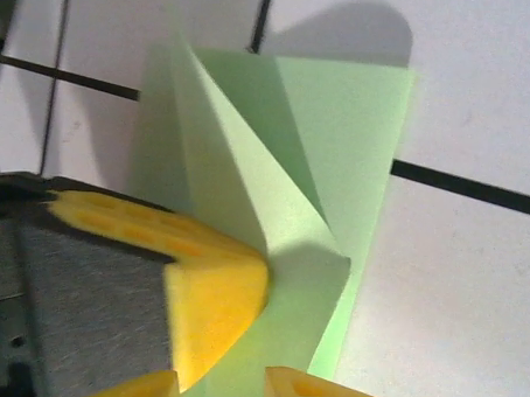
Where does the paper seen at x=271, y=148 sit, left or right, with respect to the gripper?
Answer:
From what I can see, right.
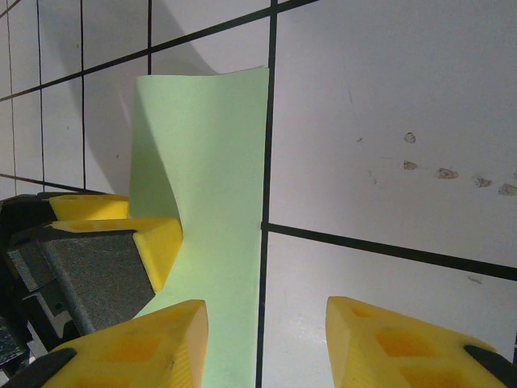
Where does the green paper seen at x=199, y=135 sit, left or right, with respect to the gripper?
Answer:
From what I can see, left.
